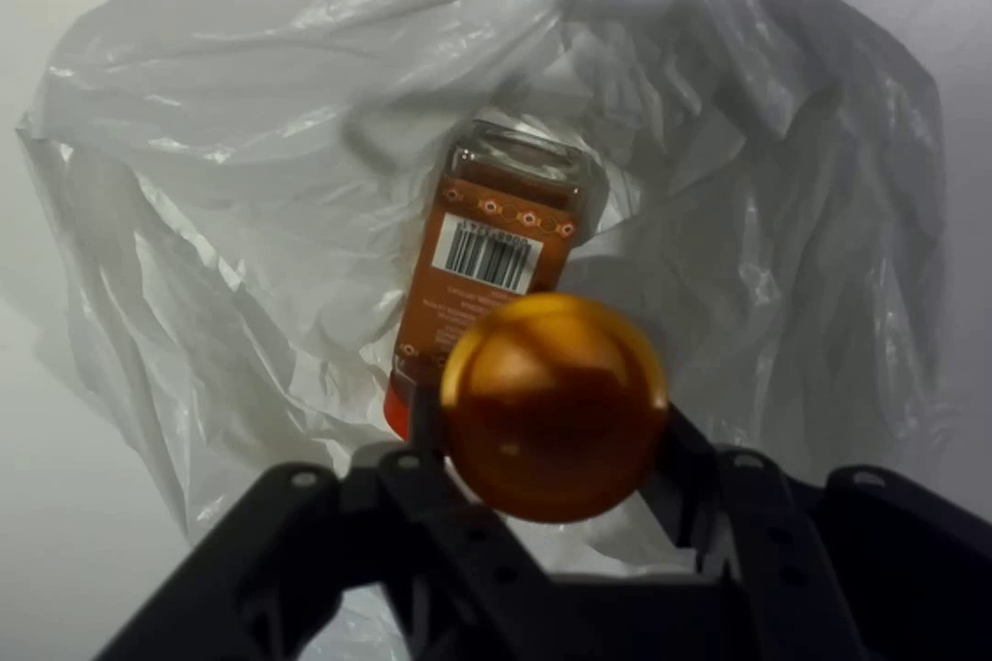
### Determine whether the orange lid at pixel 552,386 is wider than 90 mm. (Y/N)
N

